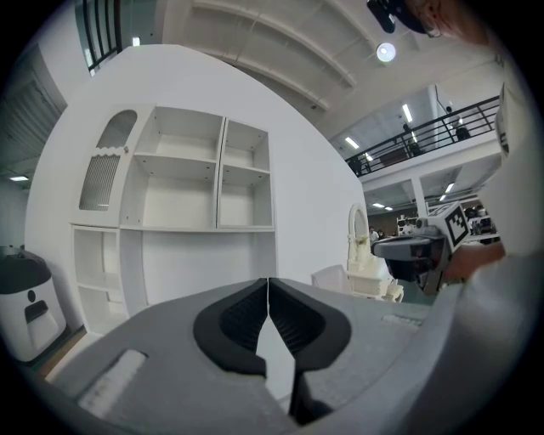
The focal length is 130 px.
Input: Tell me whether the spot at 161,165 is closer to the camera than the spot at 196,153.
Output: yes
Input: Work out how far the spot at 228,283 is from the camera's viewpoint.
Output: I'd say 71.5cm.
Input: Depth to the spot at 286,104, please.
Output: It's 130.8cm away.
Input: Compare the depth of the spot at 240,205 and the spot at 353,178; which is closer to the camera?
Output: That's the spot at 240,205.
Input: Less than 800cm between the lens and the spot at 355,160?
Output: yes
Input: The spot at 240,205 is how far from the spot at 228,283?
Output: I get 50.3cm.
